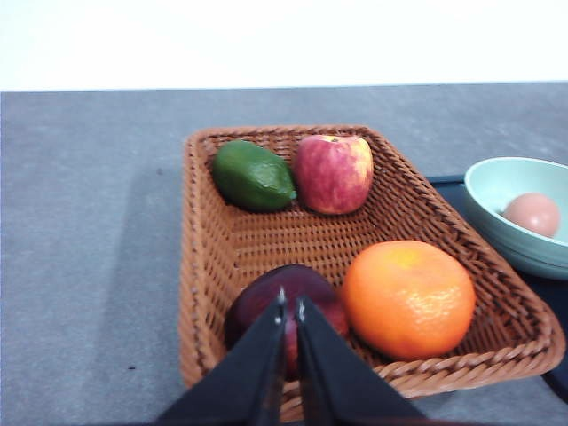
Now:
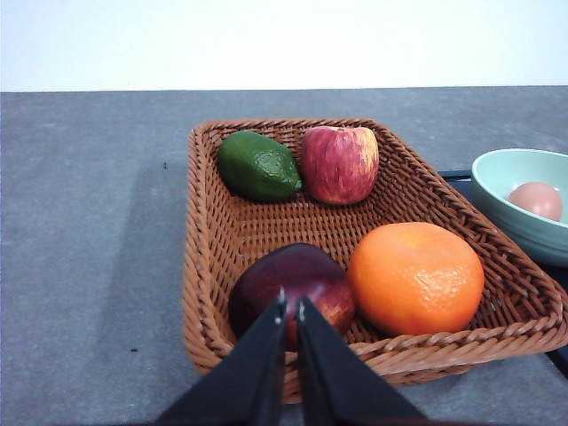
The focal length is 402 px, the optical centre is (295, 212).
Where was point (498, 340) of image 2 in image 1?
[487, 366]
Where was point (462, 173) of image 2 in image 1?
[456, 178]
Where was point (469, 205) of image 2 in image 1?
[462, 220]
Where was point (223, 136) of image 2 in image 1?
[217, 144]
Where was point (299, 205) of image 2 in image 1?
[294, 214]
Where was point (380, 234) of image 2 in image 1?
[373, 254]
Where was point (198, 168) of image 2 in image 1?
[193, 181]
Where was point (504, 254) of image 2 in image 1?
[495, 273]
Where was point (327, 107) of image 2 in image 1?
[322, 107]
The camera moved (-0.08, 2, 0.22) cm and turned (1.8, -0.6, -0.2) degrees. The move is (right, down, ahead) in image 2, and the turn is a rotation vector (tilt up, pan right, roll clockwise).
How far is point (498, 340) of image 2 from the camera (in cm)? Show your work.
In image 1: (487, 366)
Lens distortion: small
With the camera's turn undone = (487, 366) rotated by (-1.8, 0.6, 0.2) degrees = (494, 382)
Shift in y = 382 − 340 = 42 px
Pixels from centre = 382 − 212 = 170 px
Depth = (focal length × move down − pixels from centre × move ahead) ÷ shift = (402 × 2 − 170 × 0.22) ÷ 42 = (804 − 37.4) ÷ 42 = 766.6 ÷ 42 = 18.3 cm
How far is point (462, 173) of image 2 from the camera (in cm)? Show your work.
In image 1: (456, 178)
Lens distortion: small
With the camera's turn undone = (456, 178) rotated by (-1.8, 0.6, 0.2) degrees = (461, 191)
Shift in y = 191 − 173 = 18 px
Pixels from centre = 191 − 212 = -21 px
Depth = (focal length × move down − pixels from centre × move ahead) ÷ shift = (402 × 2 − (-21) × 0.22) ÷ 18 = (804 − (-4.62)) ÷ 18 = 808.62 ÷ 18 = 44.9 cm
